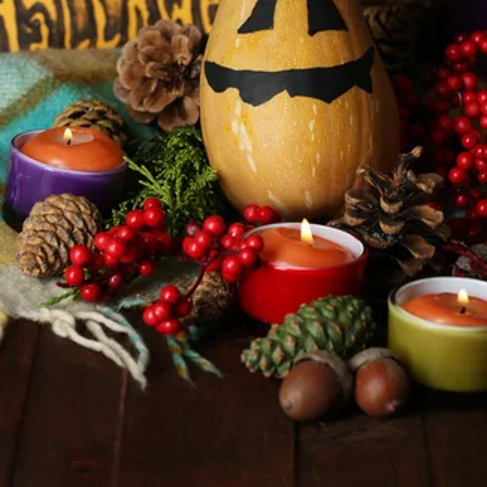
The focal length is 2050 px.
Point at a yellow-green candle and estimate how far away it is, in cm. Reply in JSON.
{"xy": [457, 341], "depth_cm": 84.4}
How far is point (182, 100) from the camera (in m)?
1.075
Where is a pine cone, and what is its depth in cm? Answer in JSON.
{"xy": [312, 335], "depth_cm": 86.1}
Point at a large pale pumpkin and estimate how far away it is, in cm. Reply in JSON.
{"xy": [295, 32], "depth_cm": 96.4}
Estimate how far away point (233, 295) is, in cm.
92.3
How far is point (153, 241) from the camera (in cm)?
94.0
